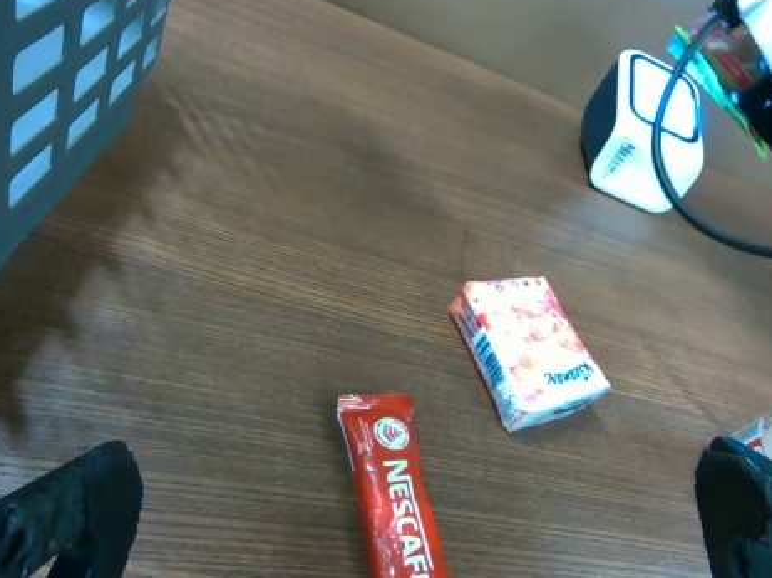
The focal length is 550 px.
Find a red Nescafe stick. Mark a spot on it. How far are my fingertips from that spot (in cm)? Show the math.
Where the fingertips would meet: at (416, 469), depth ≈ 9.5 cm
Red Nescafe stick: at (374, 416), depth ≈ 22.2 cm
Forward = object depth − fingertip depth = 22.2 − 9.5 = 12.7 cm
Right of the fingertips ≈ -1.8 cm
Down from the fingertips ≈ 2.3 cm
Distance = √(forward² + right² + down²) = √(12.7² + (-1.8)² + 2.3²) = 13.0 cm
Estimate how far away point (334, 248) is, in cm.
29.5
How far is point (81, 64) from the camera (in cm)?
18.2
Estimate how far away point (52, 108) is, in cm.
17.4
